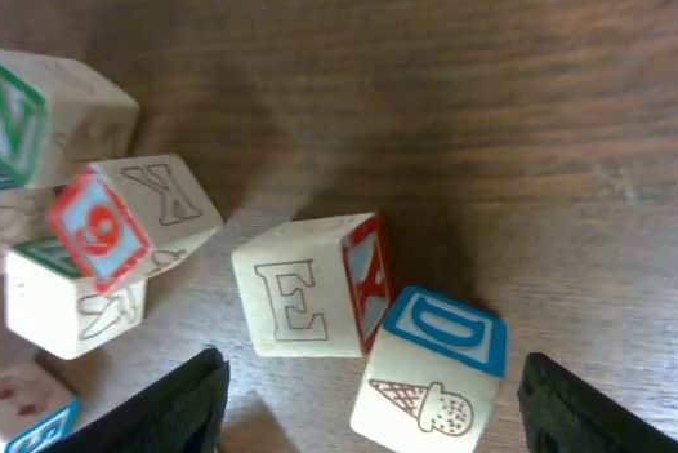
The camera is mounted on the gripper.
The side of the gripper that the red-bordered block at column 98, row 231 is on is the left.
For alignment with the pale block at column 436, row 364, the direction of travel is right.
In the gripper's camera frame, the direction toward the red-bordered block at column 98, row 231 is up.
